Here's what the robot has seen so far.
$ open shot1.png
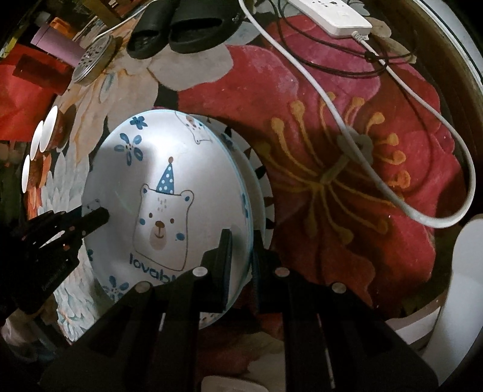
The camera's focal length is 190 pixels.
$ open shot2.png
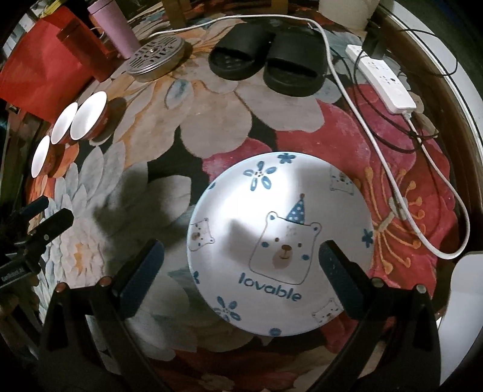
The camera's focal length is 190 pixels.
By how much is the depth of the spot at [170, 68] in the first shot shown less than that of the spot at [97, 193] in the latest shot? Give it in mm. 44
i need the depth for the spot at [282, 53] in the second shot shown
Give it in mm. 229
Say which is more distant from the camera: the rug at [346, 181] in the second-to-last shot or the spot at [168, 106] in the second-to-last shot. spot at [168, 106] in the second-to-last shot
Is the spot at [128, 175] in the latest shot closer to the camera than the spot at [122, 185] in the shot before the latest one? No
